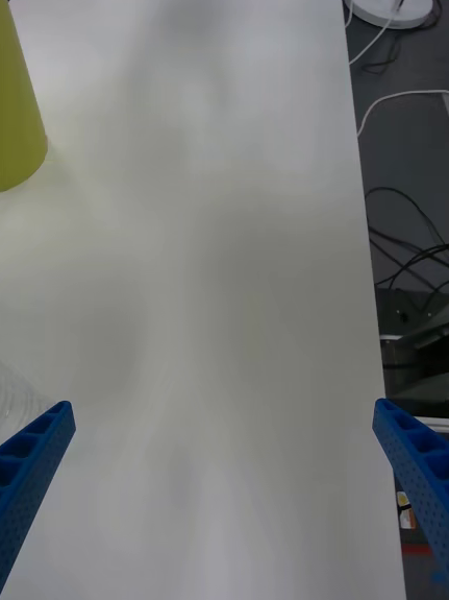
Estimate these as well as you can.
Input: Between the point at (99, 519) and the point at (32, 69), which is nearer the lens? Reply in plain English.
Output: Checking the point at (32, 69) against the point at (99, 519), the one with less depth is the point at (99, 519).
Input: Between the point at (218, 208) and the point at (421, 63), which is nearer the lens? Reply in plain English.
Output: Checking the point at (421, 63) against the point at (218, 208), the one with less depth is the point at (218, 208).
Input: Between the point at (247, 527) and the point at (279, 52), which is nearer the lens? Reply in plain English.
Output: Checking the point at (279, 52) against the point at (247, 527), the one with less depth is the point at (247, 527).
